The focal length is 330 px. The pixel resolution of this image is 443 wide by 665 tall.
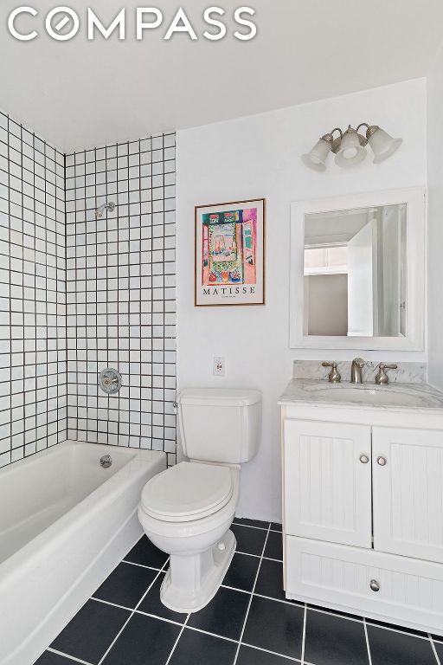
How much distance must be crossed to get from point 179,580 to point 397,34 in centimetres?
243

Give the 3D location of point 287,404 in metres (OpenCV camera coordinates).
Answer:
(0.27, 0.29, 1.32)

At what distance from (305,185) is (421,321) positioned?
927 mm

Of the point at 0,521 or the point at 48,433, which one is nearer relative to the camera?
the point at 0,521

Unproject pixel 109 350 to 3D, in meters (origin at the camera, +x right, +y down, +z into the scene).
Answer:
(-0.74, 0.12, 2.18)

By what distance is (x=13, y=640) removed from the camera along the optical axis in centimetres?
102

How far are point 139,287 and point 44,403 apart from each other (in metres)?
0.95

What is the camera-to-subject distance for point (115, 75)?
1570 mm

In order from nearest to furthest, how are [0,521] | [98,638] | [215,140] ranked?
[98,638]
[0,521]
[215,140]

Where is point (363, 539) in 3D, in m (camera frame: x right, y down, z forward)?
(0.53, 0.77, 1.23)

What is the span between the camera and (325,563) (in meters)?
1.28

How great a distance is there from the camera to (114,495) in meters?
1.52

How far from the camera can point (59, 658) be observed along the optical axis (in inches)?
43.5

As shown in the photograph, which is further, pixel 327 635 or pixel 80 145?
pixel 80 145

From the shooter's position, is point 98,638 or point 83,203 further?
point 83,203

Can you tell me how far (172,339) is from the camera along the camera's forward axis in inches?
79.7

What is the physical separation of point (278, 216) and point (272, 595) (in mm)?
1799

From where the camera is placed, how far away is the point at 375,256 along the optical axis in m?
1.70

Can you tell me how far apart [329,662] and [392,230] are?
5.85 ft

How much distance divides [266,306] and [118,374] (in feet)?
3.42

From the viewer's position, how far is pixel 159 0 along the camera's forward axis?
4.02 feet

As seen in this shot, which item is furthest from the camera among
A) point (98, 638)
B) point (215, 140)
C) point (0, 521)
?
point (215, 140)

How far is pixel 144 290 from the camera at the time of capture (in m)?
2.07
